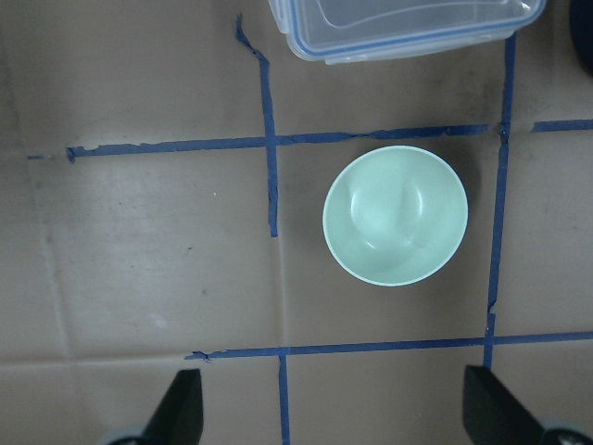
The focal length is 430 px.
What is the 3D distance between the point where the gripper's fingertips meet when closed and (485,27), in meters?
0.305

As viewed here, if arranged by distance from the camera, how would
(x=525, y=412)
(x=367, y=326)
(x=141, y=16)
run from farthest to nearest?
(x=367, y=326), (x=141, y=16), (x=525, y=412)

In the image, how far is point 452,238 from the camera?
41.1 cm

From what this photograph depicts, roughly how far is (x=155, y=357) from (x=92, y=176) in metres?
0.215

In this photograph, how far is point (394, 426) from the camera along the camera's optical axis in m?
0.517

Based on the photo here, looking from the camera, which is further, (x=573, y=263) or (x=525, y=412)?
(x=573, y=263)

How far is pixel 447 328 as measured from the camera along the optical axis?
0.485 metres

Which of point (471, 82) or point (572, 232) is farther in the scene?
point (572, 232)

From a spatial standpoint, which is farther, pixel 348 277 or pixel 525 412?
pixel 348 277

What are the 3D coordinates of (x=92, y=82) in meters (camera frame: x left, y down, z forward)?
(0.205, -0.133, 0.417)

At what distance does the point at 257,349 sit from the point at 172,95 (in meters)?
0.289

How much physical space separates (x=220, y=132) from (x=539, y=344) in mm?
428

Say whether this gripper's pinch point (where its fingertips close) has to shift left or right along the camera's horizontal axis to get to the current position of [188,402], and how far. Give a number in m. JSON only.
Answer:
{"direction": "left", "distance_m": 0.045}

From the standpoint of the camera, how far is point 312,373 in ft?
1.635

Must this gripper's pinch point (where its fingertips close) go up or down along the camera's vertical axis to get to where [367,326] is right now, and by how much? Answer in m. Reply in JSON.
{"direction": "down", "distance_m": 0.061}

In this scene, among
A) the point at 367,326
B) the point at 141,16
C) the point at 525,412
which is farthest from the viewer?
the point at 367,326

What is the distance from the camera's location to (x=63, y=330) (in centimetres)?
48.4

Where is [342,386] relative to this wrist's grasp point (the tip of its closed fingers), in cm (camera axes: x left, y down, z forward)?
(-3.6, 13.6, 34.3)

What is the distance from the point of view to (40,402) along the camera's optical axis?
0.508 m

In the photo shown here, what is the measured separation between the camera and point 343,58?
34.8 cm

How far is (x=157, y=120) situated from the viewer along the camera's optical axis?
426 mm

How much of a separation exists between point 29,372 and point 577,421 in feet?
2.160

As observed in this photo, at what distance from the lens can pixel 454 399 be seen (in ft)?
1.668

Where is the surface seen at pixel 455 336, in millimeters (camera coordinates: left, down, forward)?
(-174, 133, 487)

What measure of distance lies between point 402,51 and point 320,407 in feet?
1.312

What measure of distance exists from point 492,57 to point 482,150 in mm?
89

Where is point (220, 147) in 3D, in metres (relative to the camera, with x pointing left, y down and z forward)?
(0.082, -0.073, 0.434)
